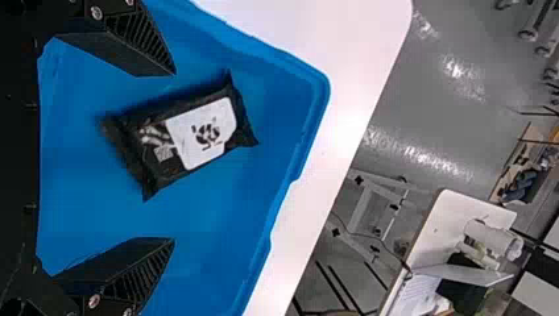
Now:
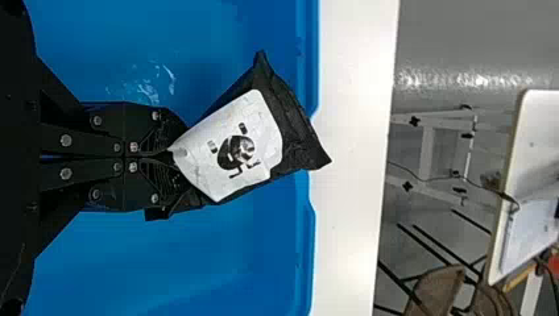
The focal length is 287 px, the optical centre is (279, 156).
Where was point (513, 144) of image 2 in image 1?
[423, 226]
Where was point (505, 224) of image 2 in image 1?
[398, 287]
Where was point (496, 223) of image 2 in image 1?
[392, 284]
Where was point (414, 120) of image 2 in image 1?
[359, 179]
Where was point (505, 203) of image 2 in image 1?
[403, 270]
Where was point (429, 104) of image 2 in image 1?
[375, 167]
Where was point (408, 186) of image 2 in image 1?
[336, 232]
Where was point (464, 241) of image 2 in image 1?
[366, 292]
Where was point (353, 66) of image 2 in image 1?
[329, 143]
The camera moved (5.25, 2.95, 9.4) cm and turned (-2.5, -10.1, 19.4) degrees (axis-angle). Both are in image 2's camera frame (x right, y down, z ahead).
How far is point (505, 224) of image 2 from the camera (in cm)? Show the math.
Same point in image 1: (398, 287)
Lens distortion: small
With the camera's turn undone = (398, 287) rotated by (2.5, 10.1, -19.4) degrees = (499, 226)
Parallax in x = 499 − 505 = -6 px, too small to triangulate
Depth by eye ≈ 83.4 cm
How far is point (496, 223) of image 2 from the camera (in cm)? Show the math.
Same point in image 1: (392, 284)
Lens distortion: small
With the camera's turn undone = (392, 284) rotated by (2.5, 10.1, -19.4) degrees = (491, 225)
Parallax in x = 491 − 496 = -5 px, too small to triangulate
Depth by eye ≈ 83.5 cm
